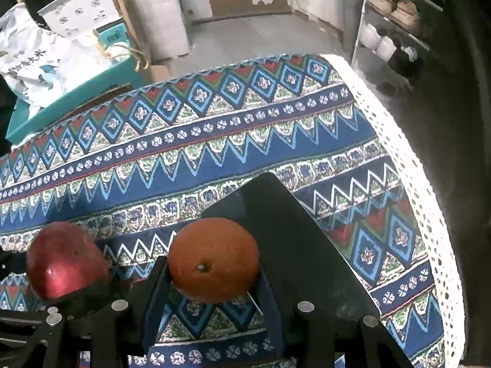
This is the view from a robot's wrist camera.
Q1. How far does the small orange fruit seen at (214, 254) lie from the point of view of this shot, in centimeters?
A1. Depth: 9.4 cm.

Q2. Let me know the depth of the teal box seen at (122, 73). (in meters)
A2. Roughly 0.368 m.

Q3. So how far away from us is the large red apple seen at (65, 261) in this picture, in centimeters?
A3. It's 13.8 cm away.

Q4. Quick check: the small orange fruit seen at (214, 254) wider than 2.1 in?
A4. no

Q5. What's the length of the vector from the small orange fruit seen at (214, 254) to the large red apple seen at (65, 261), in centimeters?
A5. Around 11.9 cm.

